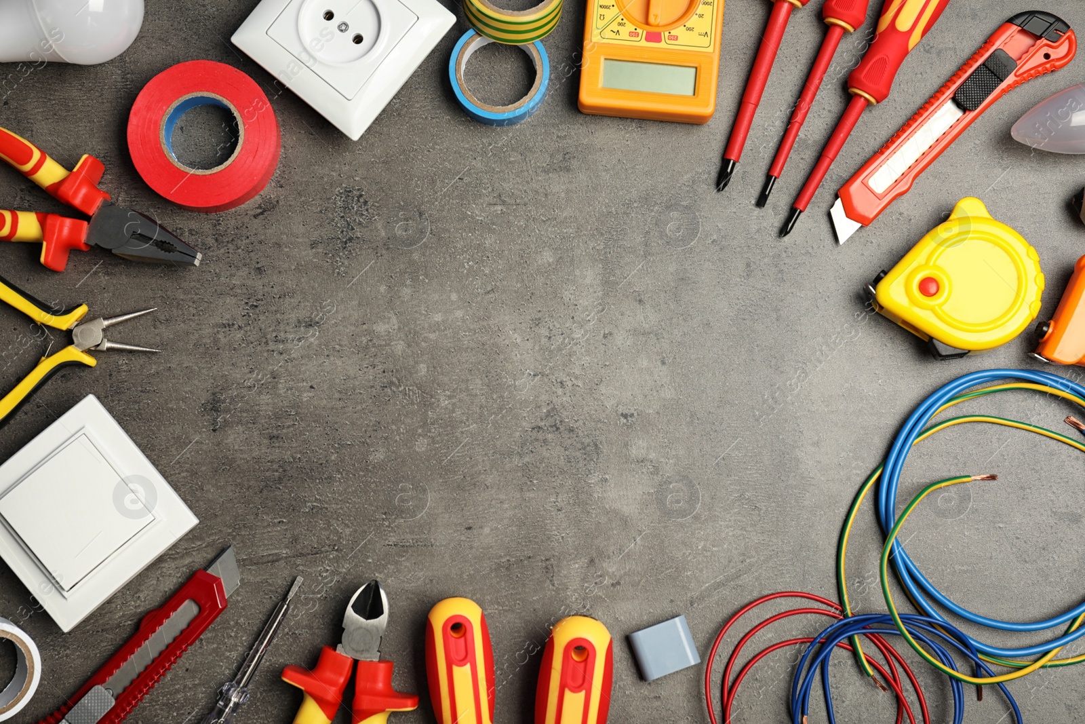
depth of the blue and white tape roll at pixel (x=497, y=110) = 432 mm
viewer distance to the yellow tape measure = 423 mm
measured distance the box cutter at pixel (x=955, y=113) to the gray plastic block at pixel (x=664, y=648) = 304 mm
